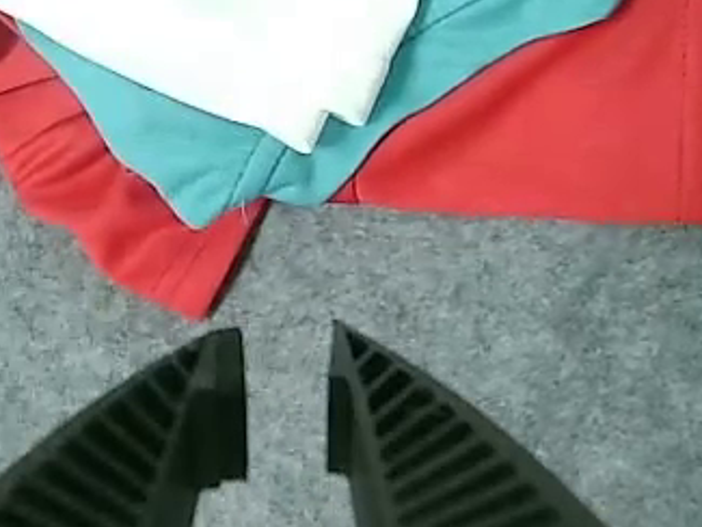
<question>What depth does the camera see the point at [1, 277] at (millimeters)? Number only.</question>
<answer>326</answer>
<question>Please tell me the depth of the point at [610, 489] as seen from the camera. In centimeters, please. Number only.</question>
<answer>26.4</answer>
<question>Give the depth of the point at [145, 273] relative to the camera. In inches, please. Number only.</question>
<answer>11.8</answer>
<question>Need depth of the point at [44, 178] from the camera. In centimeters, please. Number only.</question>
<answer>30.8</answer>
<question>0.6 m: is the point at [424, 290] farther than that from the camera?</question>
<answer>no</answer>
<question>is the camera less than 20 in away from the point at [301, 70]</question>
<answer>yes</answer>
